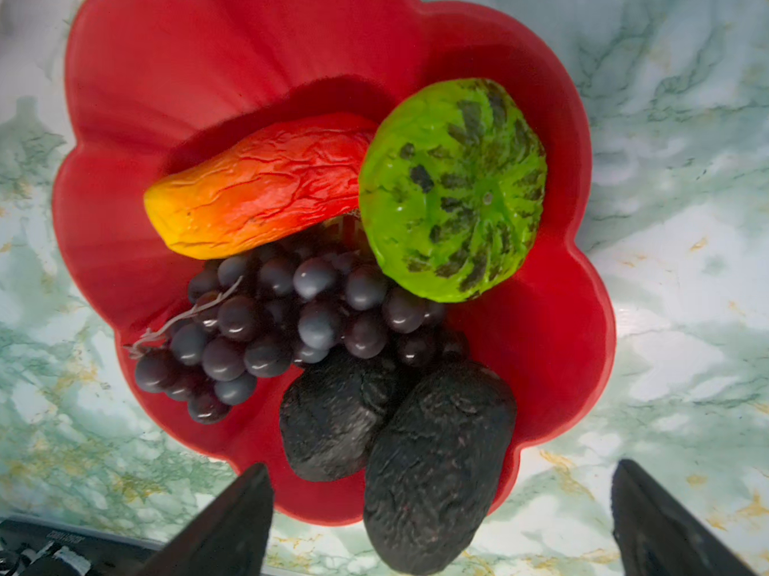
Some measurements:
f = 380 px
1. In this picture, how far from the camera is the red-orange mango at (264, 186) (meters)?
I'd estimate 0.156 m.
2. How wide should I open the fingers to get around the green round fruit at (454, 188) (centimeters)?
Roughly 6.1 cm.
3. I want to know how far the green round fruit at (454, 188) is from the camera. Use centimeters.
I'd estimate 11.3 cm.
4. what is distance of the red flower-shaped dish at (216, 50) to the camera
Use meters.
0.156 m or so.
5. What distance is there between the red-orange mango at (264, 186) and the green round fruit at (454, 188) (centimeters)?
Estimated: 8.7 cm.
